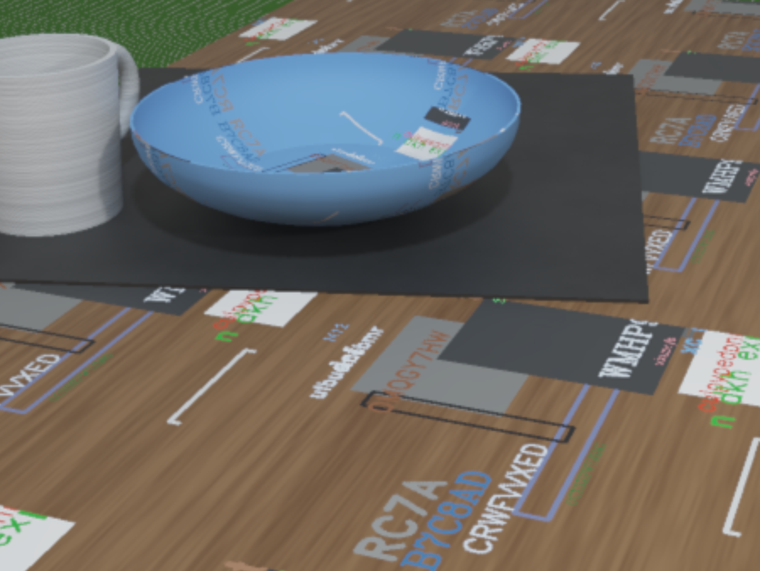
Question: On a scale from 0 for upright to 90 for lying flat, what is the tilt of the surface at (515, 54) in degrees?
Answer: 90°

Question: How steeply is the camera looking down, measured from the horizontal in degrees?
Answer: 25°

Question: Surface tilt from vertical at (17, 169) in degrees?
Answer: 3°

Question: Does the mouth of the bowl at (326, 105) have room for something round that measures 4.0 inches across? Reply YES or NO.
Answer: YES

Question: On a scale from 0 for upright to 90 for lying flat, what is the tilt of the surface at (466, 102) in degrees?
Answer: 34°

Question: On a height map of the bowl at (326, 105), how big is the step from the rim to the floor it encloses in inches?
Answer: 1.5 inches

